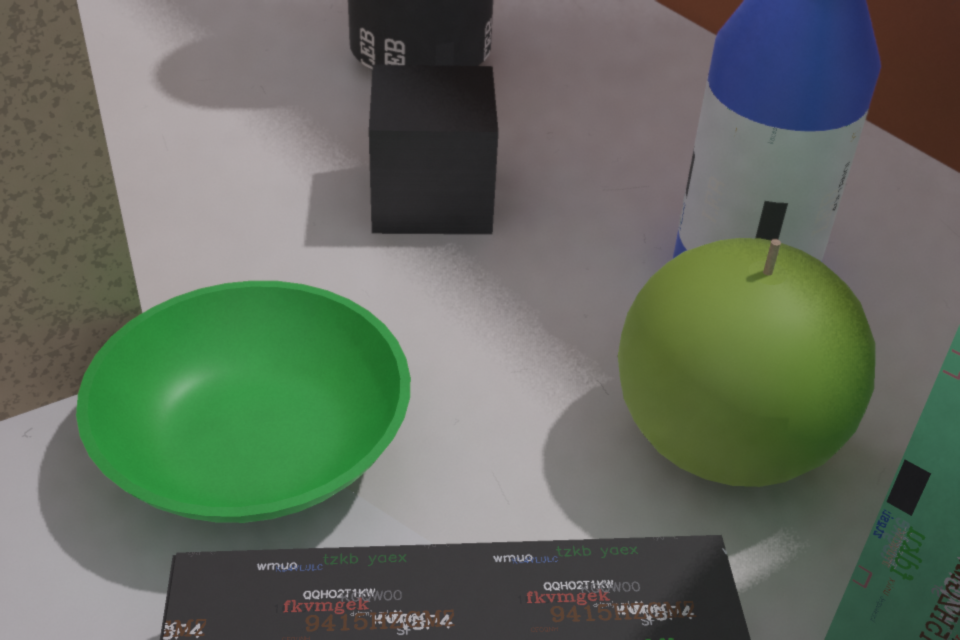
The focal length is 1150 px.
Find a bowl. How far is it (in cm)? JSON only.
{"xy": [243, 400], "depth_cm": 34.7}
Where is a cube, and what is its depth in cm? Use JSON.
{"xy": [432, 149], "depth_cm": 39.4}
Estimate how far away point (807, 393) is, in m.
0.294
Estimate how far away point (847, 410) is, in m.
0.302
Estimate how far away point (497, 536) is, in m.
0.319
